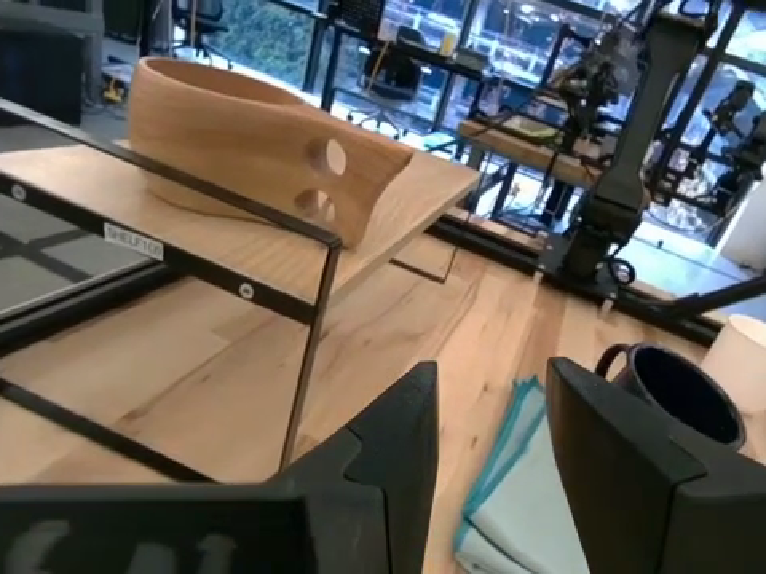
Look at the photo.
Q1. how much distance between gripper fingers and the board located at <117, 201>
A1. 10 inches.

